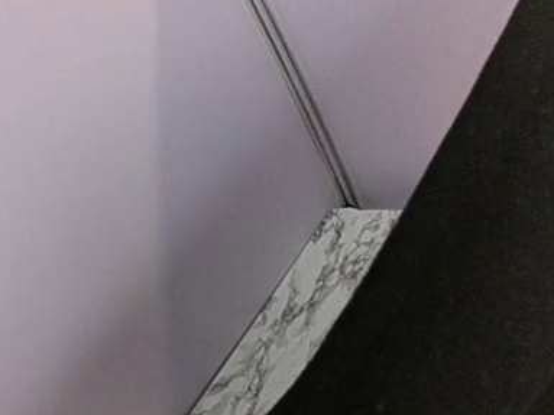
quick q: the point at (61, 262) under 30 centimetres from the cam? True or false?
false
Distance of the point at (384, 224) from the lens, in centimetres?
102
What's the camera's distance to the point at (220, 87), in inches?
35
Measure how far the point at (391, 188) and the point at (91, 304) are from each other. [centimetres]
72
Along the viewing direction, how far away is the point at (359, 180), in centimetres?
116
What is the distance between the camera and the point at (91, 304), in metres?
0.68
